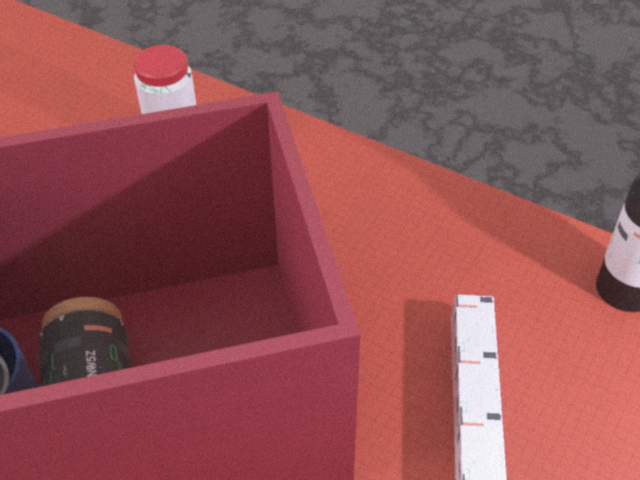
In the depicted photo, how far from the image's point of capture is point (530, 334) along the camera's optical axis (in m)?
0.850

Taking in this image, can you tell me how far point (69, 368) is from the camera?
2.411 ft

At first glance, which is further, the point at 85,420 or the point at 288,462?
the point at 288,462

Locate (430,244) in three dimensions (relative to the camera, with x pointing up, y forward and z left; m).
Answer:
(-0.005, 0.926, -0.116)

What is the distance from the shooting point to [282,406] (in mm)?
629

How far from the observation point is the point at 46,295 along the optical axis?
2.798 feet

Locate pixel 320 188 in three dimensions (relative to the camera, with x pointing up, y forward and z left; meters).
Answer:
(0.058, 0.981, -0.001)

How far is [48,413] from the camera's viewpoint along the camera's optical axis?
0.564 metres

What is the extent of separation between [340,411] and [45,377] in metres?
0.265

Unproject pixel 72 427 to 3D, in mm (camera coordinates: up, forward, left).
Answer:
(-124, 583, 164)

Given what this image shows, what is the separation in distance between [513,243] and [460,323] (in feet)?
0.516

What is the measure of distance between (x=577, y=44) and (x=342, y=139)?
6.185ft

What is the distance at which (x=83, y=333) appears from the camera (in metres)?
0.758

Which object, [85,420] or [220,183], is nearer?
[85,420]

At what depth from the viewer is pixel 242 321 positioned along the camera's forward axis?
2.819 ft

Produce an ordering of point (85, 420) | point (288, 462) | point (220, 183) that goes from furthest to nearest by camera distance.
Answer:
point (220, 183), point (288, 462), point (85, 420)

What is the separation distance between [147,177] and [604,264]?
0.446 metres

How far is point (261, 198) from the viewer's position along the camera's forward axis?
2.710 feet

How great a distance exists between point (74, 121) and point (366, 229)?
0.388 metres

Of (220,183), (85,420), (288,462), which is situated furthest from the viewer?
(220,183)

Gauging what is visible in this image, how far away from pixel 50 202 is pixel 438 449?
402 mm

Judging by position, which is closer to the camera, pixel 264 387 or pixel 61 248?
pixel 264 387

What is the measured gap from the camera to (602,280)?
867mm
